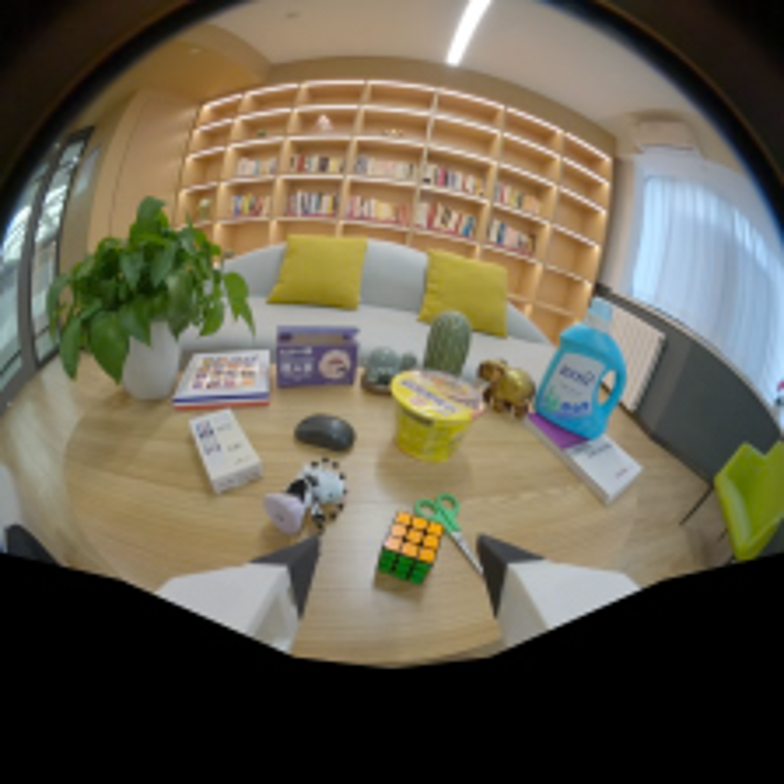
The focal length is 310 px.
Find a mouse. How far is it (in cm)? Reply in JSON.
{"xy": [323, 432], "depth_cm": 44.0}
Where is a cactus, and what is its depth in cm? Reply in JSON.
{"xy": [449, 334], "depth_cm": 54.5}
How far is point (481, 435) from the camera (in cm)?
54.0
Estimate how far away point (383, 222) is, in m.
2.173
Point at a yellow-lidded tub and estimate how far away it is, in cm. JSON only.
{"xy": [435, 411], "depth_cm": 40.5}
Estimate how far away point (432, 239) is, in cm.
234.7
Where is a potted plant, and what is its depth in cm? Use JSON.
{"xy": [152, 302], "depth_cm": 34.9}
